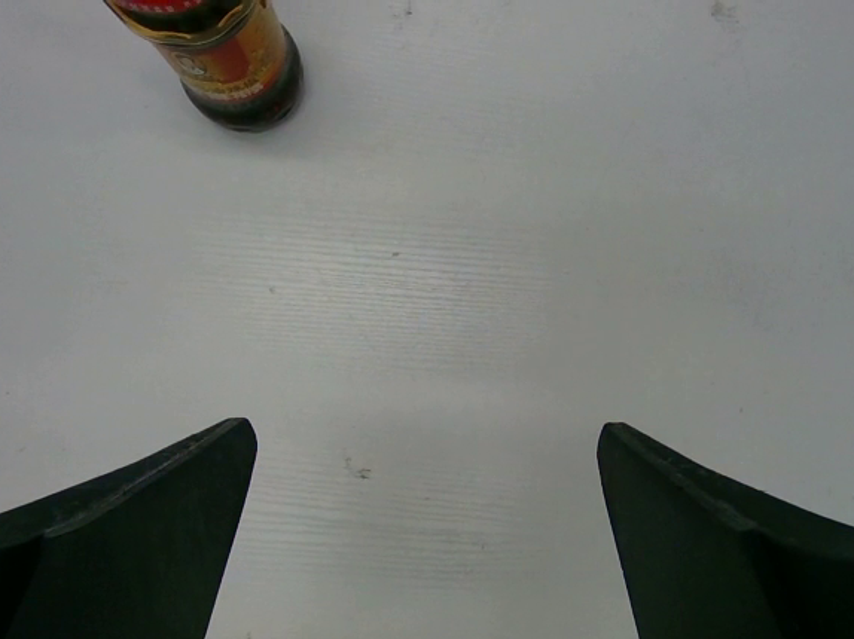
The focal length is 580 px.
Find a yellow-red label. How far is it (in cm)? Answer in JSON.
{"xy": [231, 70], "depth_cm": 26.5}
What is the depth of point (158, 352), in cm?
33.1
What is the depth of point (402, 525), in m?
0.341
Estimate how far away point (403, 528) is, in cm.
34.1
